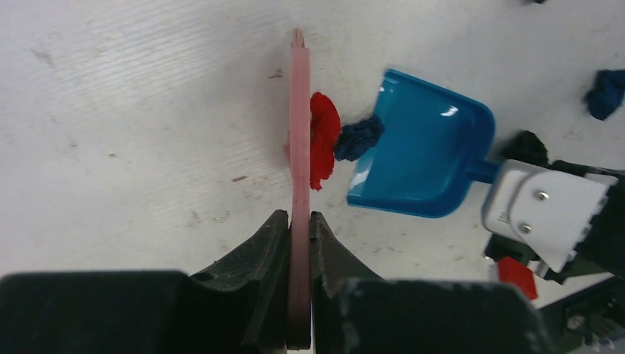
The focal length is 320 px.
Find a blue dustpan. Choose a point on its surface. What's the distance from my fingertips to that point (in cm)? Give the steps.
Where the fingertips would meet: at (299, 217), depth ≈ 14.9 cm
Blue dustpan: at (415, 173), depth ≈ 31.8 cm
Ahead = object depth - fingertip depth = 31.8 - 14.9 = 16.9 cm
Right of the fingertips ≈ 10.9 cm
Down from the fingertips ≈ -2.4 cm
Distance = √(ahead² + right² + down²) = √(16.9² + 10.9² + (-2.4)²) = 20.3 cm
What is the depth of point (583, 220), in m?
0.16
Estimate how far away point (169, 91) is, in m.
0.24
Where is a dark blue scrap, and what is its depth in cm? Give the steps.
Location: (359, 138)
Edges: (353, 124), (363, 154)
Size in pixels = √((363 - 353)² + (154 - 124)²) = 32 px
True size ≈ 2.8 cm
Depth = focal length · true size / size in pixels = 320 · 2.8 / 32 = 28.0 cm
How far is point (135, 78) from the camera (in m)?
0.23
